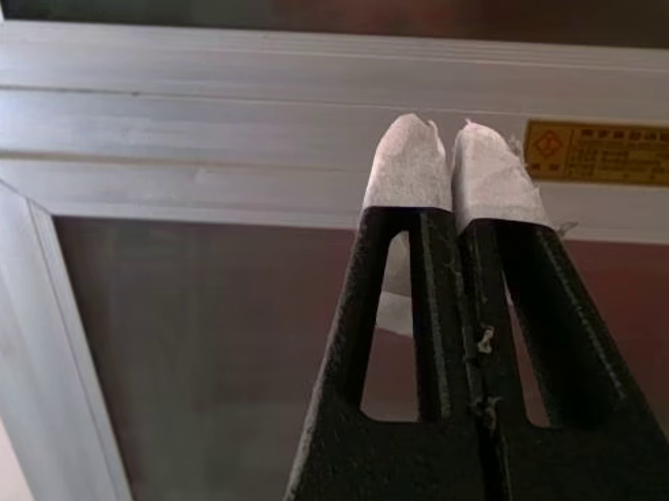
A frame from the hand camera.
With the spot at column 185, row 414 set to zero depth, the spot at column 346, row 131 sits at -6 inches.
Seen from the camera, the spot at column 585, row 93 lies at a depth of 15 inches.
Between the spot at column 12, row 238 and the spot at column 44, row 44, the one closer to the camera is the spot at column 44, row 44.
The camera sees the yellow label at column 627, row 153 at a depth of 15 inches.
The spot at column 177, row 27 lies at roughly 15 inches from the camera.
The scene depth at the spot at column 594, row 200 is 16 inches.
